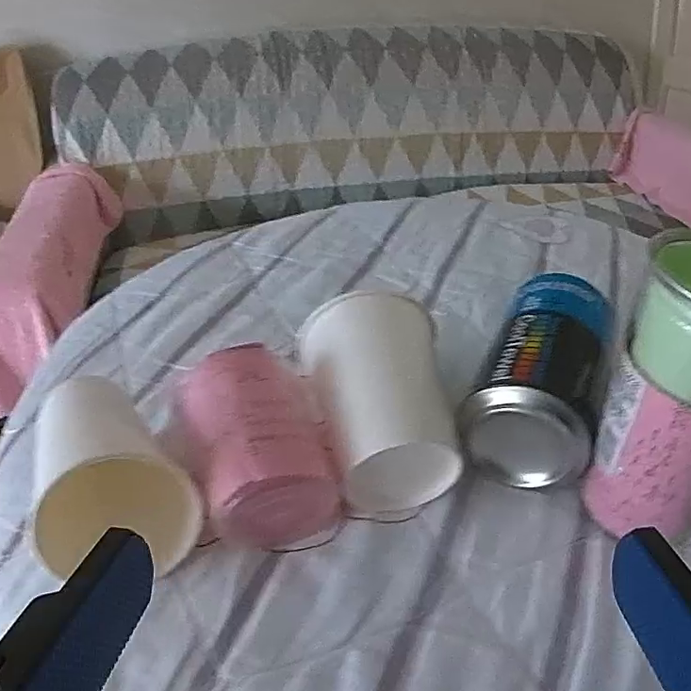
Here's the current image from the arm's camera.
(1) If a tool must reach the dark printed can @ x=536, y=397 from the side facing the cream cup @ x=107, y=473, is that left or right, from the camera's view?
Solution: left
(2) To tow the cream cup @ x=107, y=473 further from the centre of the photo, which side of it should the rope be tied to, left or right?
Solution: left
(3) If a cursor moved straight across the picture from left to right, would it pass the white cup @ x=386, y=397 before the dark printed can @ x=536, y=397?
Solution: yes
